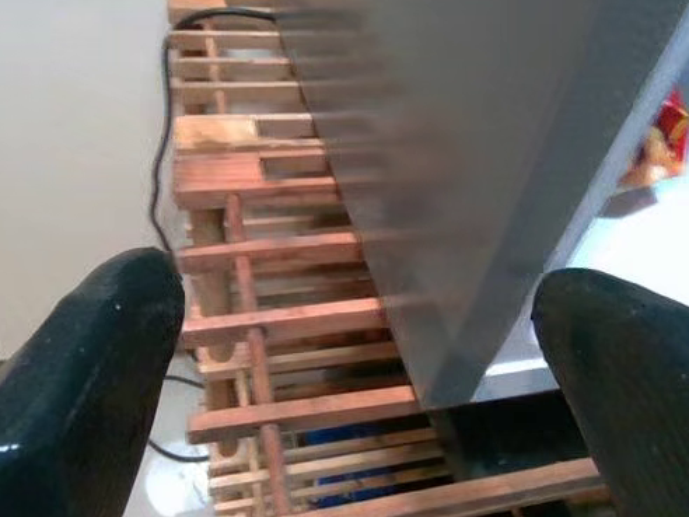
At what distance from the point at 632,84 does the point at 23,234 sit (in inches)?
26.97

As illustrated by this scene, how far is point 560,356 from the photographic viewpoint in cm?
9.4

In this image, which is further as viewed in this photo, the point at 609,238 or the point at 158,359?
the point at 609,238

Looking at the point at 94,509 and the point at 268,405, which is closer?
the point at 94,509

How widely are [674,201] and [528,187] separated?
20.0 centimetres

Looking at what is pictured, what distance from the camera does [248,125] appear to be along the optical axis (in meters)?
0.354

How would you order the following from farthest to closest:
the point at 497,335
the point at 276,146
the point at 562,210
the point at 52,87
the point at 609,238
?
1. the point at 52,87
2. the point at 276,146
3. the point at 609,238
4. the point at 497,335
5. the point at 562,210

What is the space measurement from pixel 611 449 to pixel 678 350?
21 mm

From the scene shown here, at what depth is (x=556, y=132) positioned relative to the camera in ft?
0.451

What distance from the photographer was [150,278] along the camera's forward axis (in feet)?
0.282

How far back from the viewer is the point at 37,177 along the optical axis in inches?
23.52

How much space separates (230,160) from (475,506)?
221 mm

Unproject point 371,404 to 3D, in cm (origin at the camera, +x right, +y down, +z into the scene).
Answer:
(1.1, 6.0, 23.8)

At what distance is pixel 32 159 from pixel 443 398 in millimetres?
534

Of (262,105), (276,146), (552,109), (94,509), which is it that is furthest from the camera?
(262,105)

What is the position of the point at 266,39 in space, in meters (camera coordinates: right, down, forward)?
(-0.065, -0.183, 0.462)

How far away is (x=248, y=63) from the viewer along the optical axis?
0.428 metres

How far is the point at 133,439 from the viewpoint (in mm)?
78

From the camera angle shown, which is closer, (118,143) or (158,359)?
(158,359)

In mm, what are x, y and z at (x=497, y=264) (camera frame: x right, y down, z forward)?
(46, 2, 172)

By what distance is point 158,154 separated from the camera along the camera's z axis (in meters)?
0.602

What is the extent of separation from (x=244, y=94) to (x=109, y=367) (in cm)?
35.9

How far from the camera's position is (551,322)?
0.318ft
